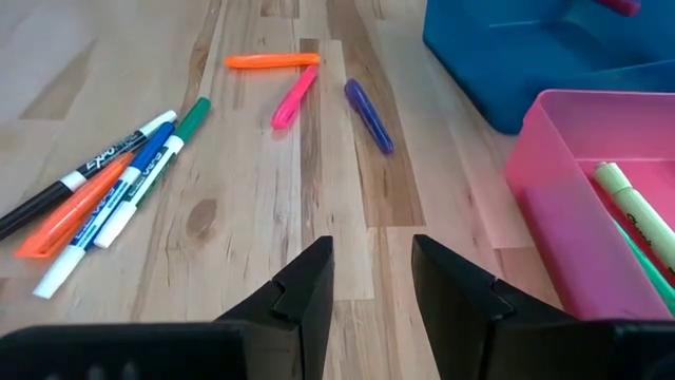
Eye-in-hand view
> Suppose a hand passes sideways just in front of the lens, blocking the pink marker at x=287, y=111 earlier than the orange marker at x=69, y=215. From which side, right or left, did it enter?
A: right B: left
A
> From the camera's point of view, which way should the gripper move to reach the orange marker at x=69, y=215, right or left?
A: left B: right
A
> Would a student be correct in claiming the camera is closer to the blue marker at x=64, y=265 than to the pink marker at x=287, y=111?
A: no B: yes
B
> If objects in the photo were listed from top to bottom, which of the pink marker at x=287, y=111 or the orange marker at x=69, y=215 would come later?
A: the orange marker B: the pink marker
A
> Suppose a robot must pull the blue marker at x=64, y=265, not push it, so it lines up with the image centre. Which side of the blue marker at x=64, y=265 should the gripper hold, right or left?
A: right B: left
A
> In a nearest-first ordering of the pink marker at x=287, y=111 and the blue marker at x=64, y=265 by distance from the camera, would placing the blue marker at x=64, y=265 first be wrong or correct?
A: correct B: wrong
A
